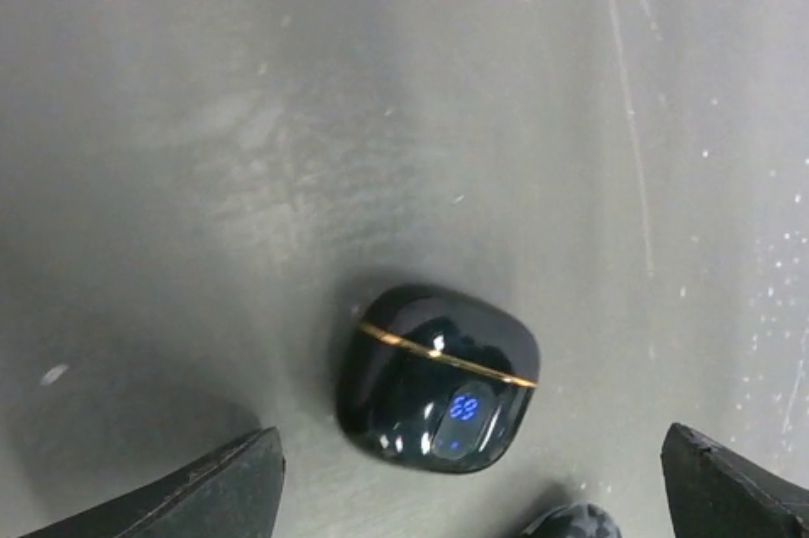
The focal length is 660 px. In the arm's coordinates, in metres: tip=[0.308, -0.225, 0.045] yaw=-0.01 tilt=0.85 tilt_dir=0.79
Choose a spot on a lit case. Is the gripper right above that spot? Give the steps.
Lit case: at (439, 396)
Where the gripper would land: (446, 433)
Gap right in the picture ≈ -0.002 m
Gap up in the picture ≈ 0.010 m
Picture right, in the arm's axes = (cos(yaw), sin(yaw)) = (cos(-0.01), sin(-0.01)) = (1.000, -0.010)
Picture up, in the arm's axes = (-sin(yaw), cos(yaw)) = (0.010, 1.000)
Move = gap right × picture right + gap up × picture up = -0.002 × (1.000, -0.010) + 0.010 × (0.010, 1.000) = (-0.002, 0.010) m
New position = tip + move = (0.308, -0.225) + (-0.002, 0.010) = (0.306, -0.215) m
Length of the move = √((-0.002)² + 0.010²) = 0.010 m
Lined up (within 0.02 m)? 0.010 < 0.02, so yes
